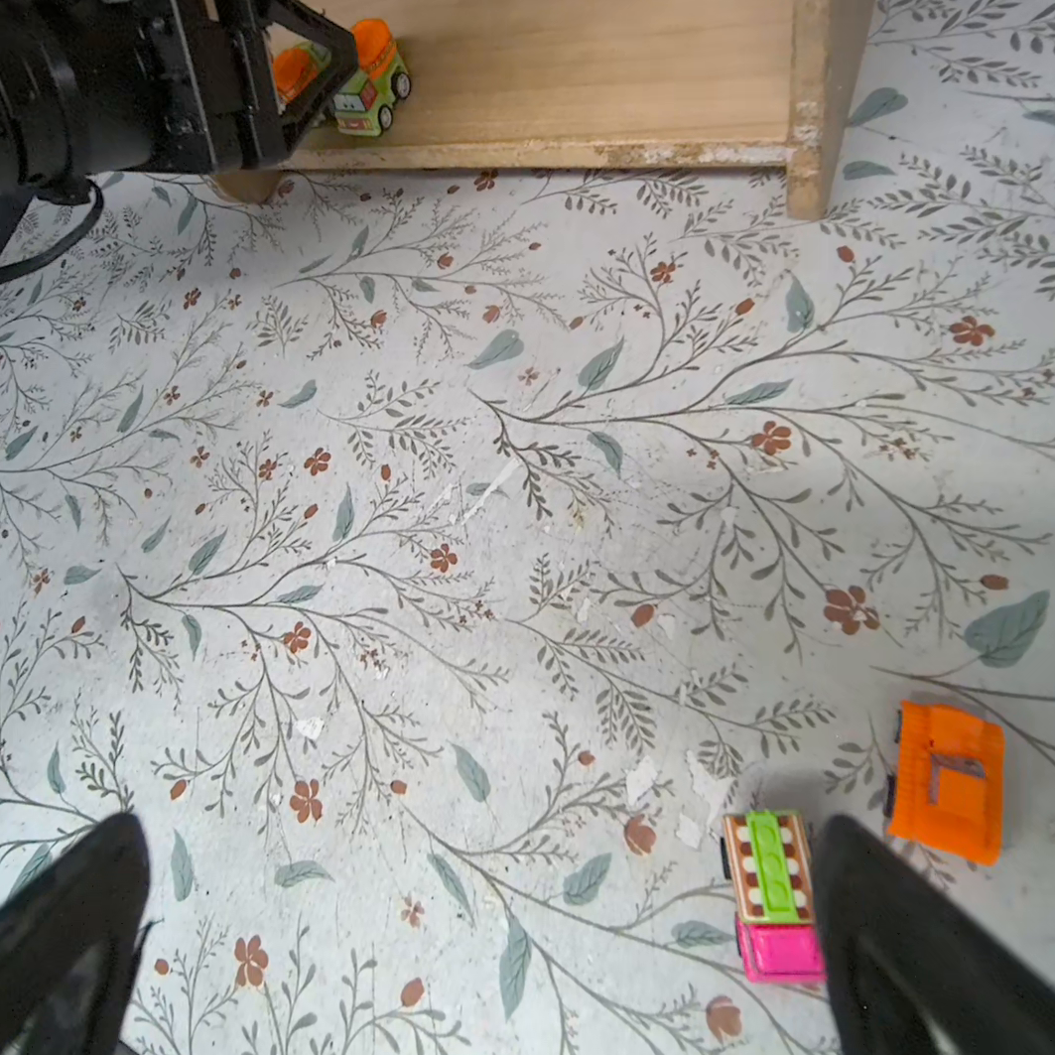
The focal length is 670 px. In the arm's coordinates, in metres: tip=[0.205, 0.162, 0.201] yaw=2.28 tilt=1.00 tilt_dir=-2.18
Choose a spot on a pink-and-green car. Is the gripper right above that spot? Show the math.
Pink-and-green car: pixel (775, 905)
Where the gripper would land: (660, 844)
Offset right in the picture ≈ 0.037 m
Offset up in the picture ≈ -0.016 m
Picture right, in the arm's axes = (cos(yaw), sin(yaw)) = (cos(2.28), sin(2.28)) = (-0.651, 0.759)
Picture up, in the arm's axes = (-sin(yaw), cos(yaw)) = (-0.759, -0.651)
Move = offset right × picture right + offset up × picture up = 0.037 × (-0.651, 0.759) + (-0.016) × (-0.759, -0.651) = (-0.012, 0.038) m
New position = tip + move = (0.205, 0.162) + (-0.012, 0.038) = (0.193, 0.200) m
Length of the move = √((-0.012)² + 0.038²) = 0.040 m
Lined up (within 0.02 m)? 0.040 ≥ 0.02, so no
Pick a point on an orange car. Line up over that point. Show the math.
Orange car: pixel (945, 780)
Where the gripper would land: (660, 844)
Offset right in the picture ≈ 0.092 m
Offset up in the picture ≈ 0.016 m
Picture right, in the arm's axes = (cos(yaw), sin(yaw)) = (cos(2.28), sin(2.28)) = (-0.651, 0.759)
Picture up, in the arm's axes = (-sin(yaw), cos(yaw)) = (-0.759, -0.651)
Move = offset right × picture right + offset up × picture up = 0.092 × (-0.651, 0.759) + 0.016 × (-0.759, -0.651) = (-0.072, 0.059) m
New position = tip + move = (0.205, 0.162) + (-0.072, 0.059) = (0.133, 0.221) m
Length of the move = √((-0.072)² + 0.059²) = 0.093 m
Lined up before moving (within 0.02 m)? 0.093 ≥ 0.02, so no
